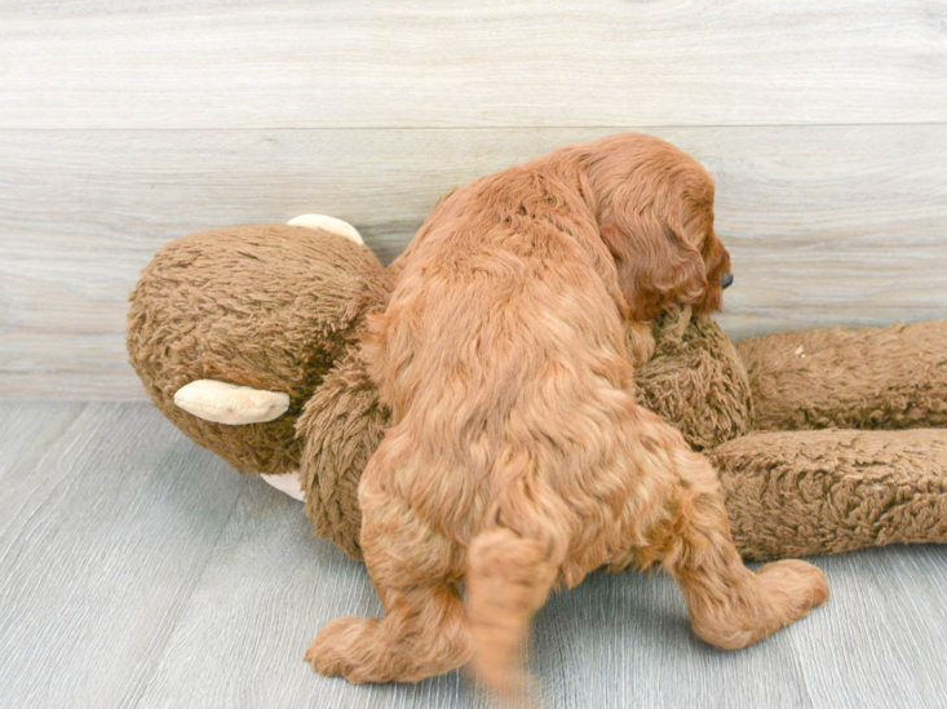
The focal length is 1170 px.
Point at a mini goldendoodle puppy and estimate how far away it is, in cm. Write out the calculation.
Pixel: (543, 421)
Edge pixels: (489, 685), (605, 138)
Apparent size = √((605 - 489)² + (685 - 138)²) = 559 px
True size ≈ 31.9 cm
Distance from the camera = focal length × true size / apparent size = 1170 × 31.9 / 559 = 66.8 cm
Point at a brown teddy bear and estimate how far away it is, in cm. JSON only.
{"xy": [724, 394], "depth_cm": 79.4}
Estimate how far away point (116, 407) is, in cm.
100.1
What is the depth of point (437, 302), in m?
0.673
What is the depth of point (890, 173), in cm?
88.6
